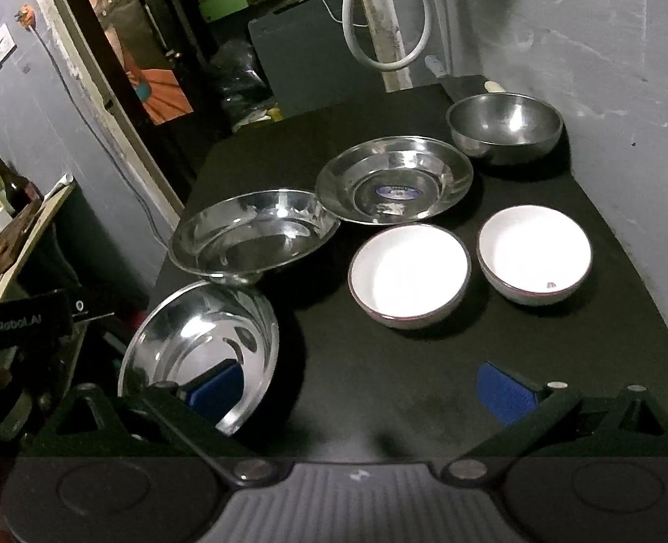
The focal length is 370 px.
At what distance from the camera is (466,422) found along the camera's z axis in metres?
0.199

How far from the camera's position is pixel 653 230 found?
187mm

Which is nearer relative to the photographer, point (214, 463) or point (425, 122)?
point (214, 463)

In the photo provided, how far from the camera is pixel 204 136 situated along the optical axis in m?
1.559

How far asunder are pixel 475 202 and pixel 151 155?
36.74 inches

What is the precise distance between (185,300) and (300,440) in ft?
0.532

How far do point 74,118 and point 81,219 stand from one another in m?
0.350

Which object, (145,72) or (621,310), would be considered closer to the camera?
(621,310)

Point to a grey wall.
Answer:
(653, 79)

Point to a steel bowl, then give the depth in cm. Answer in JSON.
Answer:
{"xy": [505, 129], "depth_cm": 33.8}

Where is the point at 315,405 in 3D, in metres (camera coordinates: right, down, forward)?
(-0.014, 0.091, 0.239)

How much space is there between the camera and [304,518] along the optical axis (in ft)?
0.143

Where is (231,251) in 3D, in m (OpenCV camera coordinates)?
(-0.099, -0.019, 0.344)

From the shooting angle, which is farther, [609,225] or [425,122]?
[425,122]

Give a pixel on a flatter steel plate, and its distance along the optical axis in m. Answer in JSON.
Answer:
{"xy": [396, 178], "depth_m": 0.366}

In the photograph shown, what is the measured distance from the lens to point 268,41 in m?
0.967

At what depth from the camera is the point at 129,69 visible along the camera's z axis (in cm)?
131.6

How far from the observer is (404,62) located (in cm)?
62.2

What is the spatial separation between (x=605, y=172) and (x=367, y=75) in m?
0.986

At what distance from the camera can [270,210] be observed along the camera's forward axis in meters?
0.364
